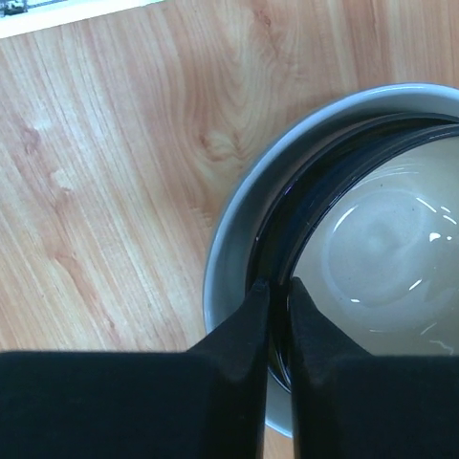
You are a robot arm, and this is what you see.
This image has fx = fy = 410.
Prompt: Estimate the straight-line distance from the gripper tips to the white bowl at pixel (426, 98). [millimeters] A rough figure will do.
Response: My estimate: 86 millimeters.

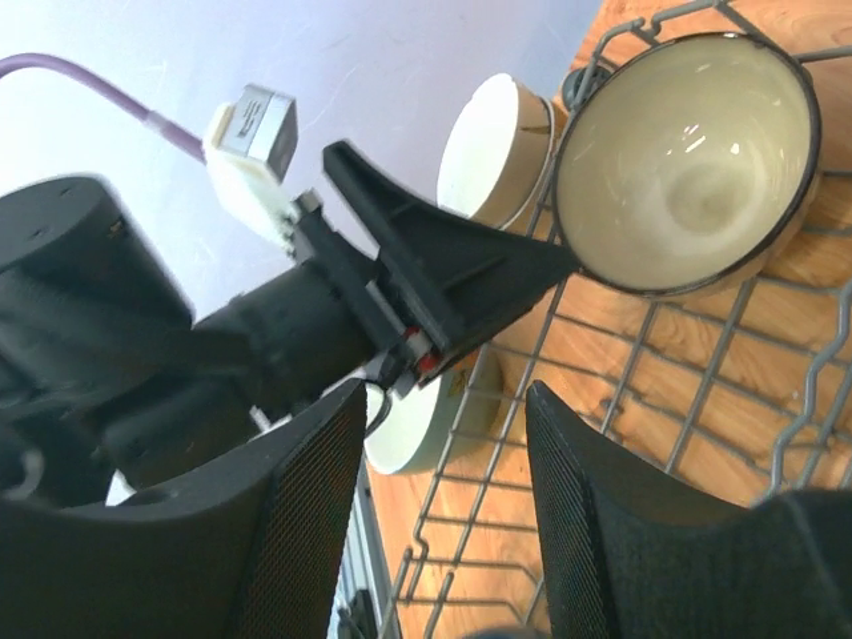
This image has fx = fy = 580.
Prompt: Estimate the straight-line distance from the gripper tips to the white bowl at pixel (686, 169). [millimeters] A rough figure will do.
Response: My estimate: 232 millimeters.

